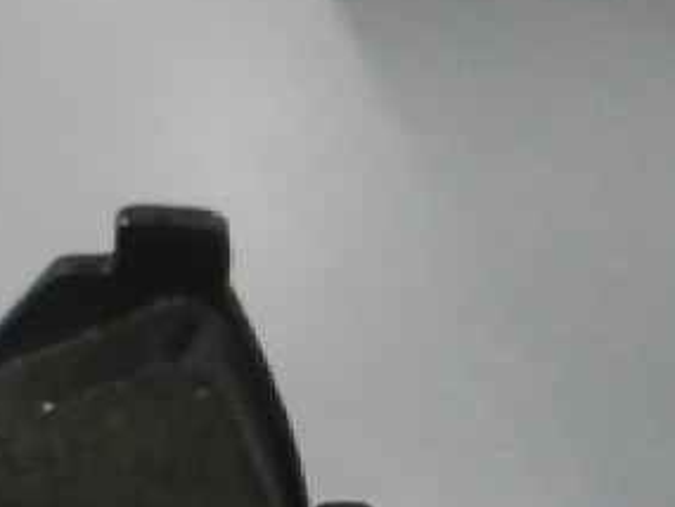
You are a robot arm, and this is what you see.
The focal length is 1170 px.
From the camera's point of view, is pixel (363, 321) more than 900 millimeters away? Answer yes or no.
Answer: Yes.
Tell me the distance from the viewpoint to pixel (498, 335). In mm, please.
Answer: Around 1493 millimeters.
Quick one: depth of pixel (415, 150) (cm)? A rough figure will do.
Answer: Around 166 centimeters.
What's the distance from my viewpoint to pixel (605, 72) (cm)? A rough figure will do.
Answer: Around 187 centimeters.
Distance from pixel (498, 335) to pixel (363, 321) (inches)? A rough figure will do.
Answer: Around 7 inches.
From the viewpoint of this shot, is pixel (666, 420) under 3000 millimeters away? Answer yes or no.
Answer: Yes.
